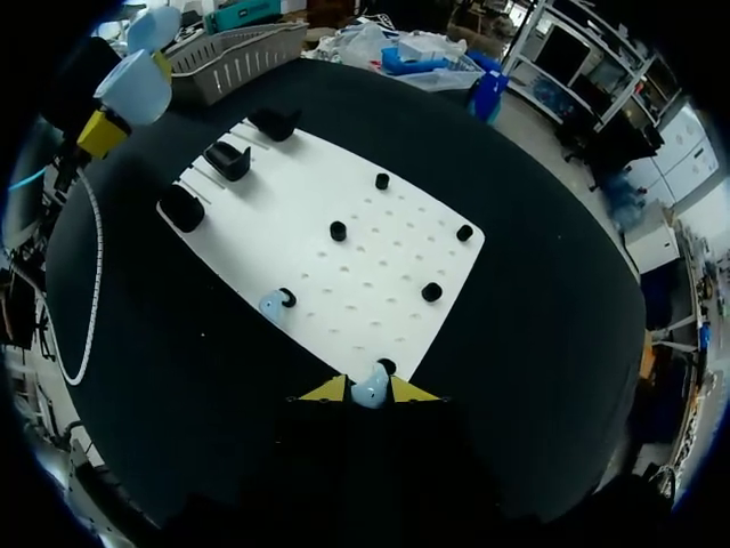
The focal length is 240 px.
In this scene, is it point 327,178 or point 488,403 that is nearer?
point 488,403

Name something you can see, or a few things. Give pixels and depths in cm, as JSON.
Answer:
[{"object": "small light blue earbud", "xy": [367, 395], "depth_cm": 11.6}]

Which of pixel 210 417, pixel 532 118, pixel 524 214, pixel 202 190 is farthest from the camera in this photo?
pixel 532 118

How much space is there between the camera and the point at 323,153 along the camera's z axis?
0.658ft

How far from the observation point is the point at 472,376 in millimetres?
165

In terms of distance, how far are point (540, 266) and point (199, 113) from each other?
1.661 feet

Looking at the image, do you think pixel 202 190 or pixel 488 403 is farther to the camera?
pixel 202 190

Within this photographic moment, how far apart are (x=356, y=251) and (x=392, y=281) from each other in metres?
0.04

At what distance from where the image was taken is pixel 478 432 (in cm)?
15.3

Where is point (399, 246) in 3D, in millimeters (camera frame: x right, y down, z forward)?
(23, -31, 180)

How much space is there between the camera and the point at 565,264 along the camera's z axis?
0.21 metres

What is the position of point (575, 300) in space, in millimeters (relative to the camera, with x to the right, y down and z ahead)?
(228, 16, 195)

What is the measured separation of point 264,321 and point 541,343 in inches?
9.38

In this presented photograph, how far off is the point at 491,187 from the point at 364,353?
8.31 inches

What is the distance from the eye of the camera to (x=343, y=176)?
0.19 metres

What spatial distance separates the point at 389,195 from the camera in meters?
0.19

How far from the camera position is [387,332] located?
0.16 m

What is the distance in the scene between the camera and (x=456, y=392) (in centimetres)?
16.1
